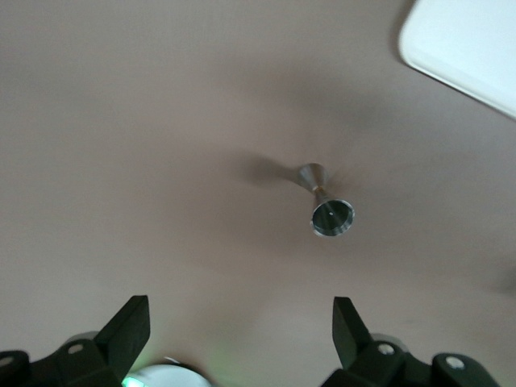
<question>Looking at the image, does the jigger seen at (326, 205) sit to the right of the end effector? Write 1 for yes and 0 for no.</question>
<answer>1</answer>
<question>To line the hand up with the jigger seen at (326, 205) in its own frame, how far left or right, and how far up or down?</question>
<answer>You'd move 3.2 in to the right and 1.5 in up.</answer>
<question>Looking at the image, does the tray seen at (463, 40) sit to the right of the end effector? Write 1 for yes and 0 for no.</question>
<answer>1</answer>
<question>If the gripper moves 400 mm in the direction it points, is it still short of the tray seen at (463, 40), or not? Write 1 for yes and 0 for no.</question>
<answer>0</answer>
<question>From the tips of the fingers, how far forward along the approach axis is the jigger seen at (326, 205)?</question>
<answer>That'd be 7.1 in.</answer>
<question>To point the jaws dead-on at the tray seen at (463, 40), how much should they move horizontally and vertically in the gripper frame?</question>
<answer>In the gripper frame, pointing the fingers straight at the tray seen at (463, 40) calls for a shift of 9.8 in to the right and 9.0 in up.</answer>
